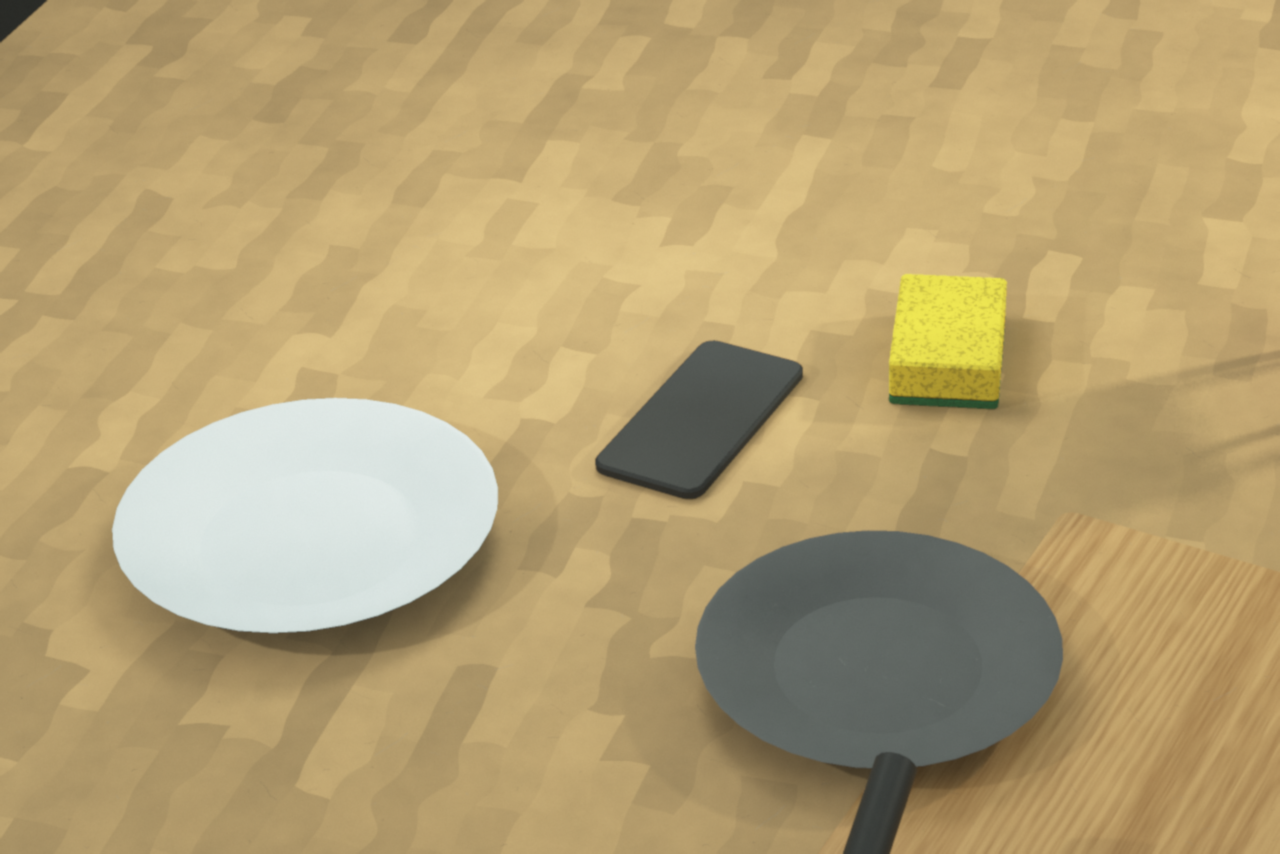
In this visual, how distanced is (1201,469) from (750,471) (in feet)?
0.896

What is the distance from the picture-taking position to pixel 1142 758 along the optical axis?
1.375 meters

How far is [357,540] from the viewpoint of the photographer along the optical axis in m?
1.554

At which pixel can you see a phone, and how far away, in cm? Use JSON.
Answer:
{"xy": [699, 419], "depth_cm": 163.2}

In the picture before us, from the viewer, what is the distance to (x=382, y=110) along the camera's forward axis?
6.558ft

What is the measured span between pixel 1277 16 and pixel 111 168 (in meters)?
0.914

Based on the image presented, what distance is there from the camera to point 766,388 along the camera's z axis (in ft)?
5.435

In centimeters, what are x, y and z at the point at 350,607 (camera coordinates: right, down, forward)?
(-16.6, 10.3, 149.3)

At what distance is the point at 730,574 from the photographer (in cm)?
151.8

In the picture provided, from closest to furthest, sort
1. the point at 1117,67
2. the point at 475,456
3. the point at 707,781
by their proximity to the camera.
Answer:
the point at 707,781, the point at 475,456, the point at 1117,67

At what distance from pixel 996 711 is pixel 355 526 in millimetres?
411

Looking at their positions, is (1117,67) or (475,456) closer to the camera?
(475,456)

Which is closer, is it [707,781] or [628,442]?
[707,781]

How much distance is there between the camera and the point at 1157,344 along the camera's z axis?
1.692m

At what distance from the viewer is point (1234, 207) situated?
1.826 meters

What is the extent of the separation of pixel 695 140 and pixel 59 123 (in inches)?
19.39

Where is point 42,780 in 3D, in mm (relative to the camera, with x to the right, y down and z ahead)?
(-321, 190, 1402)

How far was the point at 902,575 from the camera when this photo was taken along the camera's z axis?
1493mm
